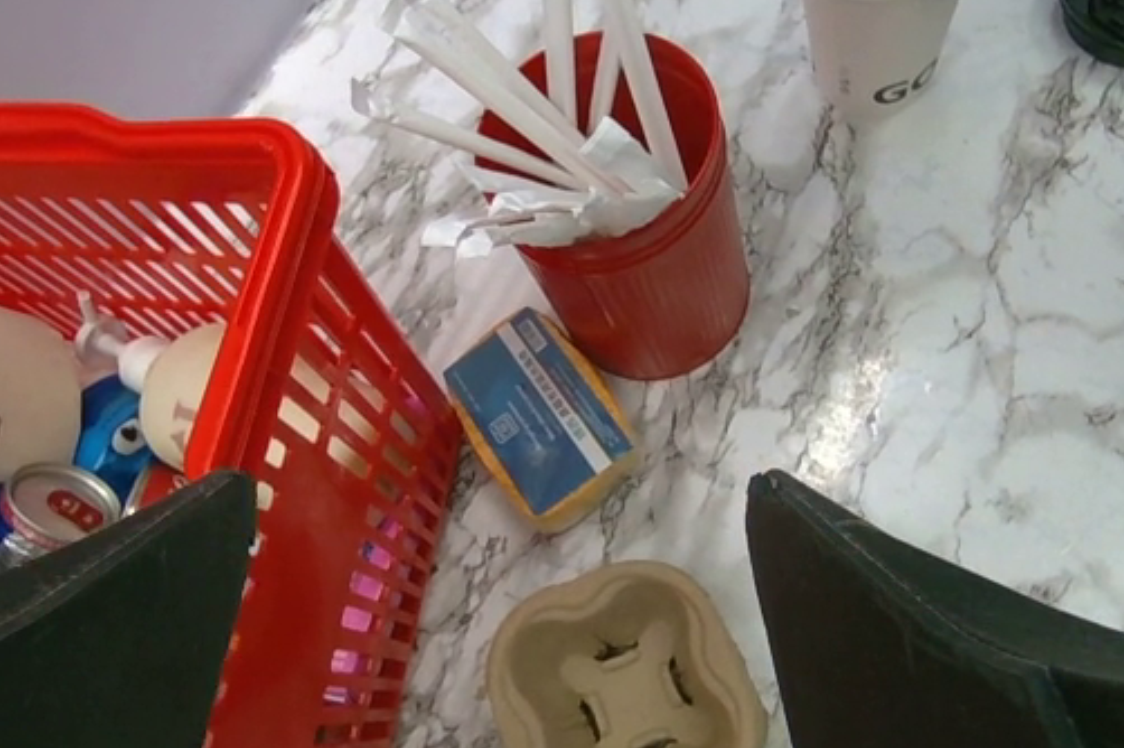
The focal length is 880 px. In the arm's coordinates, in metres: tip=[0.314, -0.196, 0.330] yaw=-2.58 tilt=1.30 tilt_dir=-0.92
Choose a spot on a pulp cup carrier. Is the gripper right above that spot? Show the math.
Pulp cup carrier: at (652, 742)
Where the gripper would land: (698, 652)
Offset right in the picture ≈ -0.028 m
Offset up in the picture ≈ -0.033 m
Picture right, in the arm's axes = (cos(yaw), sin(yaw)) = (cos(-2.58), sin(-2.58)) = (-0.846, -0.533)
Picture up, in the arm's axes = (-sin(yaw), cos(yaw)) = (0.533, -0.846)
Move = offset right · picture right + offset up · picture up = -0.028 · (-0.846, -0.533) + (-0.033) · (0.533, -0.846) = (0.006, 0.043) m
Target = tip + move = (0.314, -0.196) + (0.006, 0.043) = (0.320, -0.153) m
Distance to move = √(0.006² + 0.043²) = 0.043 m
Lined up (within 0.02 m)? 0.043 ≥ 0.02, so no
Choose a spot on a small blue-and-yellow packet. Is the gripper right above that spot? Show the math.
Small blue-and-yellow packet: at (534, 424)
Where the gripper would land: (698, 652)
Offset right in the picture ≈ -0.080 m
Offset up in the picture ≈ 0.120 m
Picture right, in the arm's axes = (cos(yaw), sin(yaw)) = (cos(-2.58), sin(-2.58)) = (-0.846, -0.533)
Picture up, in the arm's axes = (-sin(yaw), cos(yaw)) = (0.533, -0.846)
Move = offset right · picture right + offset up · picture up = -0.080 · (-0.846, -0.533) + 0.120 · (0.533, -0.846) = (0.132, -0.059) m
Target = tip + move = (0.314, -0.196) + (0.132, -0.059) = (0.446, -0.255) m
Distance to move = √(0.132² + (-0.059)²) = 0.145 m
Lined up (within 0.02 m)? 0.145 ≥ 0.02, so no
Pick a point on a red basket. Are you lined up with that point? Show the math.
Red basket: at (81, 137)
Where the gripper would land: (698, 652)
Offset right in the picture ≈ -0.188 m
Offset up in the picture ≈ 0.168 m
Picture right, in the arm's axes = (cos(yaw), sin(yaw)) = (cos(-2.58), sin(-2.58)) = (-0.846, -0.533)
Picture up, in the arm's axes = (-sin(yaw), cos(yaw)) = (0.533, -0.846)
Move = offset right · picture right + offset up · picture up = -0.188 · (-0.846, -0.533) + 0.168 · (0.533, -0.846) = (0.249, -0.042) m
Target = tip + move = (0.314, -0.196) + (0.249, -0.042) = (0.563, -0.238) m
Distance to move = √(0.249² + (-0.042)²) = 0.253 m
Lined up (within 0.02 m)? 0.253 ≥ 0.02, so no
